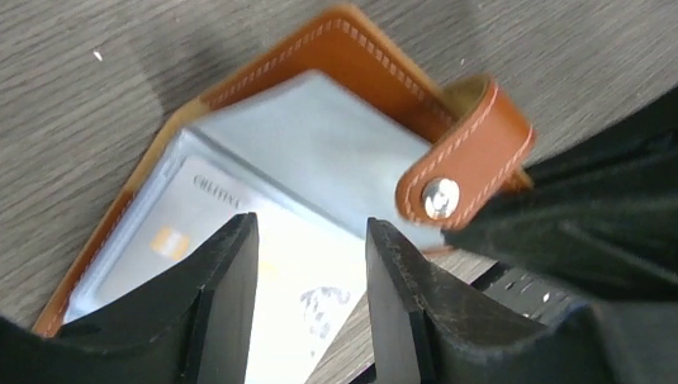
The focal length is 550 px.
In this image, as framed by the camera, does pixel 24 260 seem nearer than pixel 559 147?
Yes

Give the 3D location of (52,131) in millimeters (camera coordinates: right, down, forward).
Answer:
(-83, -18, 154)

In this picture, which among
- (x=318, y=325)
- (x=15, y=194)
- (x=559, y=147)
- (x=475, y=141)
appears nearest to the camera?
(x=475, y=141)

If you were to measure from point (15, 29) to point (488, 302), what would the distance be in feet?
0.452

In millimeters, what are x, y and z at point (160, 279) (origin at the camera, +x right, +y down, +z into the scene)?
(-32, 16, 98)

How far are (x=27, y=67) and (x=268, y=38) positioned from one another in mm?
74

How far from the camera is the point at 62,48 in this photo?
149 mm

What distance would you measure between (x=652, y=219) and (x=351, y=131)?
0.285ft

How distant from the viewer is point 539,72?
10.15 inches

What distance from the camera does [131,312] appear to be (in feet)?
0.265

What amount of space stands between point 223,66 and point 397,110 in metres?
0.062

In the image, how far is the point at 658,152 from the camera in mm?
152

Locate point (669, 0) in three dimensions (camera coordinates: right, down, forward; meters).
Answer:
(0.180, -0.105, 0.297)

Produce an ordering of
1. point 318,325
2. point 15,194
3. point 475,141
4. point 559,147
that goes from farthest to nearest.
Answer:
point 559,147 → point 318,325 → point 15,194 → point 475,141

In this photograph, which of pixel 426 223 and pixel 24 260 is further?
pixel 24 260

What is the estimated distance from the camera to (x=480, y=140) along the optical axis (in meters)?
0.135

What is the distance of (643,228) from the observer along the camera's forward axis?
6.24 inches

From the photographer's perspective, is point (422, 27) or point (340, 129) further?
point (422, 27)

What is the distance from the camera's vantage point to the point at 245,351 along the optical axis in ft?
0.404

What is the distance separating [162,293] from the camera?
0.090 m

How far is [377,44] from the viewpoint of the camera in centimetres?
13.4

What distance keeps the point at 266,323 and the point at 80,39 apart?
0.114 meters

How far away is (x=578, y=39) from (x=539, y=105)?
39 mm
